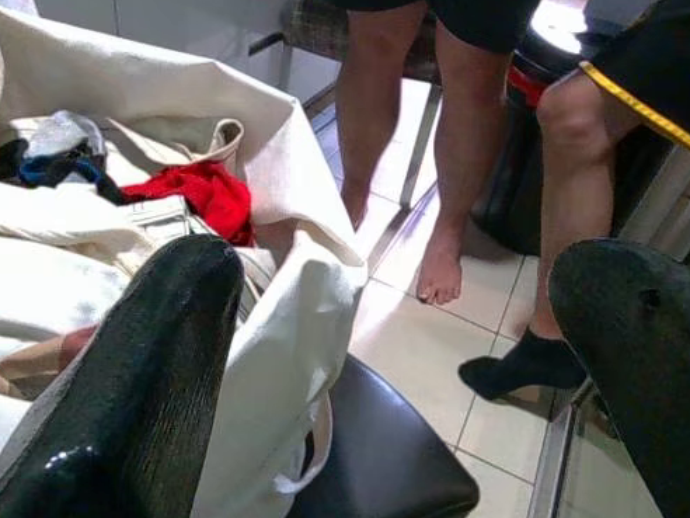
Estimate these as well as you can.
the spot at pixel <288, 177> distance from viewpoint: 40.3 centimetres.
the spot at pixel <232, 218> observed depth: 42.8 centimetres.
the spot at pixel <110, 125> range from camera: 47.1 centimetres.
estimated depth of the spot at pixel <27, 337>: 25.7 centimetres.
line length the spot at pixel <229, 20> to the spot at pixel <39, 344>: 89.9 centimetres.
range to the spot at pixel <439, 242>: 112.1 centimetres.
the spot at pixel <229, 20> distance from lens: 101.8 centimetres.
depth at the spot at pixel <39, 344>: 25.6 centimetres.
